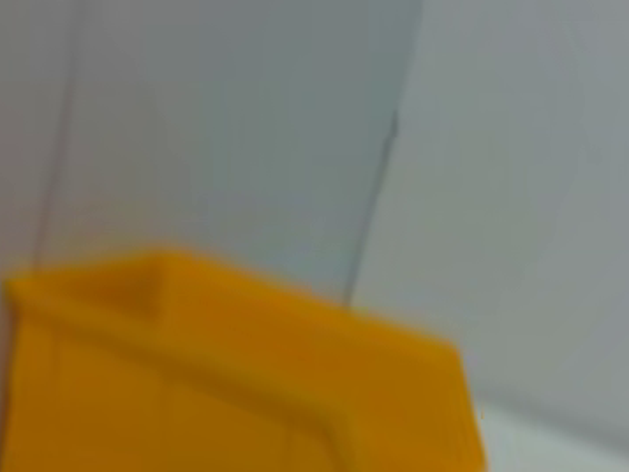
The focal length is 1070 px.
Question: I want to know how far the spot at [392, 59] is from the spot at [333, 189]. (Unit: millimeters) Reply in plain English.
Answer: They're about 111mm apart.

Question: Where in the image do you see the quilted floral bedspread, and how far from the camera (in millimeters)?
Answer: I don't see any quilted floral bedspread in this image.

